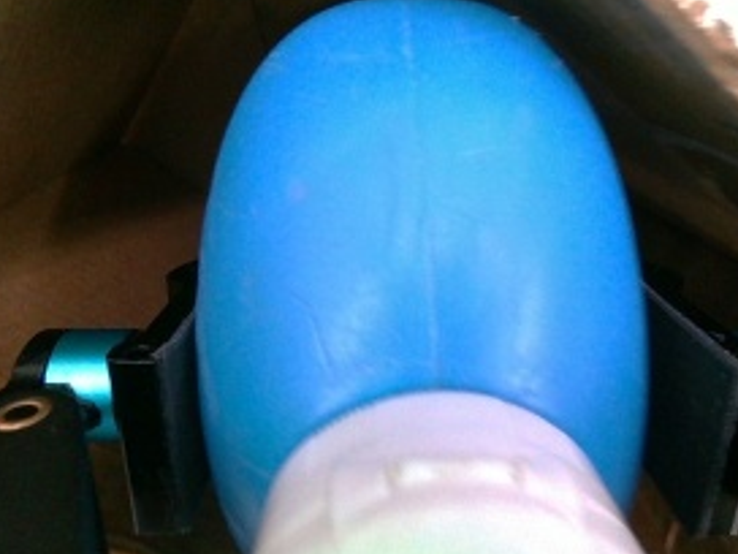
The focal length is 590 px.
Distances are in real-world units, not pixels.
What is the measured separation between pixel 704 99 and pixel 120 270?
119mm

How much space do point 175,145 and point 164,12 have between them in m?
0.050

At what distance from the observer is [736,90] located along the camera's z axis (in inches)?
2.22

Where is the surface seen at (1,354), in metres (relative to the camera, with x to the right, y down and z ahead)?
(-0.060, 0.013, 0.096)

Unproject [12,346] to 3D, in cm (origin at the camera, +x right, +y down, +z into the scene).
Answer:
(-6.1, 1.2, 9.9)

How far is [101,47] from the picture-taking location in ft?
0.437

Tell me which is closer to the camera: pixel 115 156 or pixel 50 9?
pixel 50 9

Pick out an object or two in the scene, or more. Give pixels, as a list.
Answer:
- blue bulb [416,248]

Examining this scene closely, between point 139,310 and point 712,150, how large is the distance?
0.345 ft

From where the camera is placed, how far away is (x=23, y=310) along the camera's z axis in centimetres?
10.7

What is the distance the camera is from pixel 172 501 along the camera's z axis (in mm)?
73

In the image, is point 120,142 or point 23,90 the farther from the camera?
point 120,142

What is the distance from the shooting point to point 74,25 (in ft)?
0.367

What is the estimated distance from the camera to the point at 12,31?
0.090m

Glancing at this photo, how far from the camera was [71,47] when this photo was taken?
0.117 m

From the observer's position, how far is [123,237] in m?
0.150

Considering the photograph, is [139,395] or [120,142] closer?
[139,395]
